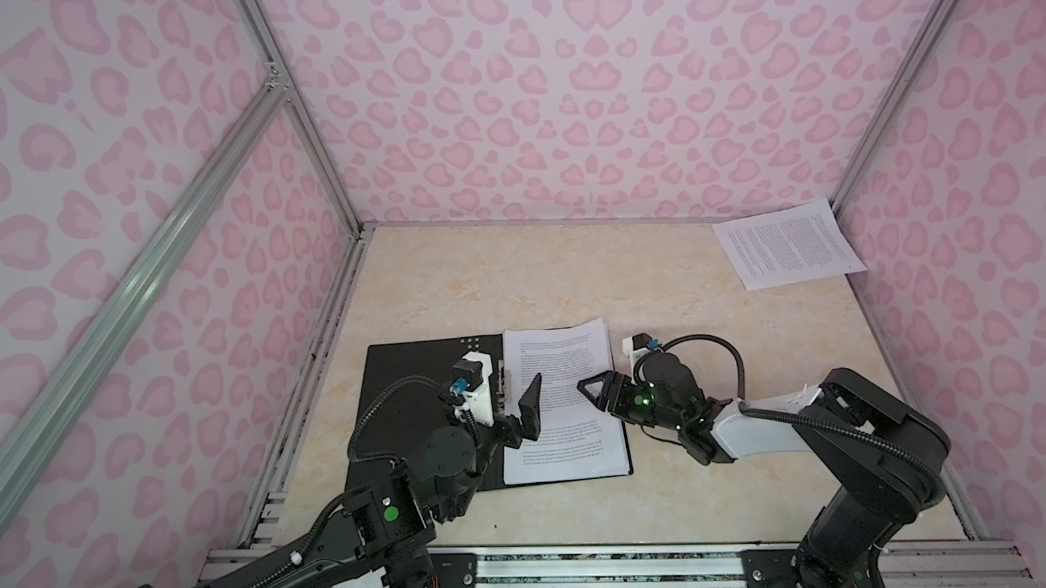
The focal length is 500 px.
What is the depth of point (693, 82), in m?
0.998
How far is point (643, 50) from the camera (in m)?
0.950
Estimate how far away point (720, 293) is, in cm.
110.4
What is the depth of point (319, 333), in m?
1.092
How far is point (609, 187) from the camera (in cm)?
119.7
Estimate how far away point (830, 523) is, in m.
0.594
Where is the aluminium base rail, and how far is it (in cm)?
(913, 575), 76.2 cm
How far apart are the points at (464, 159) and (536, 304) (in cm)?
36.7
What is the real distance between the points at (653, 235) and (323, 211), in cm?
77.8
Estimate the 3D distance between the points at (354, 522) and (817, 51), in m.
1.062
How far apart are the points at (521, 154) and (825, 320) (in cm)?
75.0
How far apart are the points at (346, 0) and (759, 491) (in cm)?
110.4
